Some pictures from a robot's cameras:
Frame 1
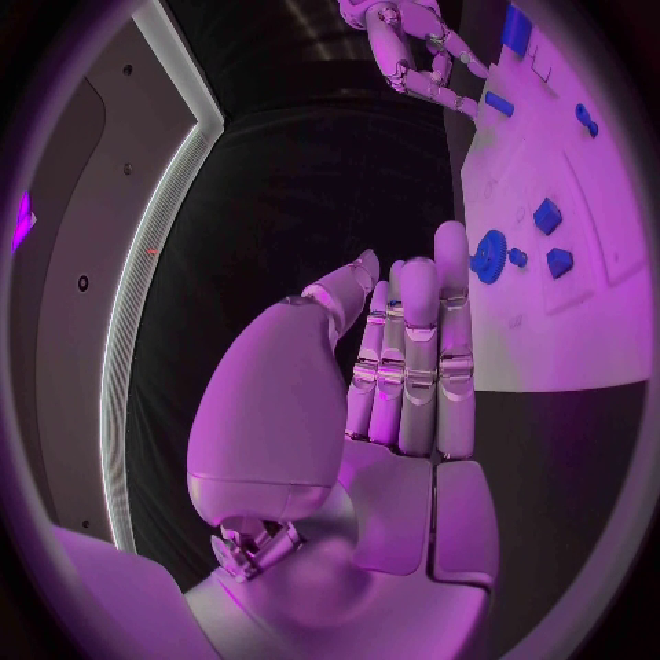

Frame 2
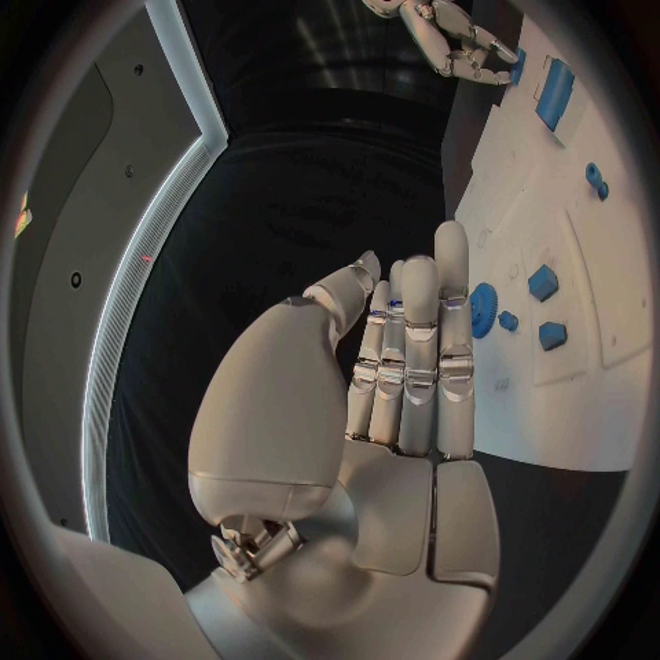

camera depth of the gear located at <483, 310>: 18.8 cm
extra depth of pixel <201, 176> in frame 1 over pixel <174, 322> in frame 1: 23.2 cm
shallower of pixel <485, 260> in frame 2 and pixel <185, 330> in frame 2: pixel <485, 260> in frame 2
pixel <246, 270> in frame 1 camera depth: 73.8 cm
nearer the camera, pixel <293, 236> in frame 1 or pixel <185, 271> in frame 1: pixel <293, 236> in frame 1
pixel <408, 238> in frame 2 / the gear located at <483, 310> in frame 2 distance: 53.7 cm
